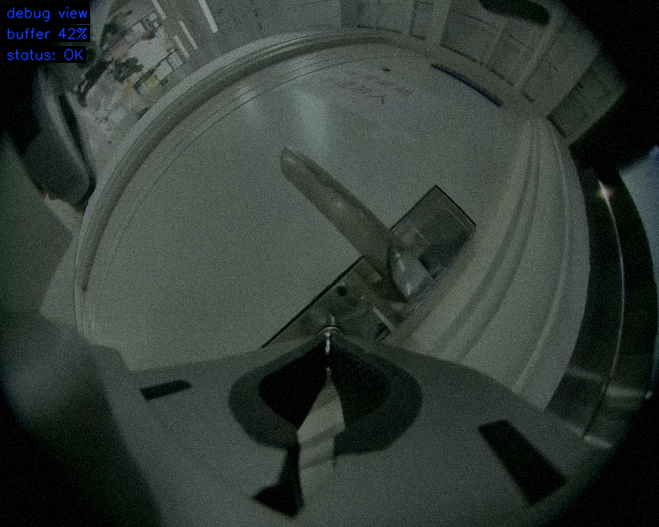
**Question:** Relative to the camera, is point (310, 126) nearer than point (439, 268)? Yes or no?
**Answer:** no

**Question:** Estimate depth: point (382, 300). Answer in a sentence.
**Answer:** That's 13 cm.

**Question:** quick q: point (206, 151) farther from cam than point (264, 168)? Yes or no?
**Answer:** yes

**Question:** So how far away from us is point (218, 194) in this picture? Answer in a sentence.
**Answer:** Point (218, 194) sits about 18 cm away.

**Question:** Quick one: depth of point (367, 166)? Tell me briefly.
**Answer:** Around 17 cm.

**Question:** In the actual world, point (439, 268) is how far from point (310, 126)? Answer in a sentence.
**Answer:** The distance is about 26 cm.

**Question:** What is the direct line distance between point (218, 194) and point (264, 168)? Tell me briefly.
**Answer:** Roughly 7 cm.

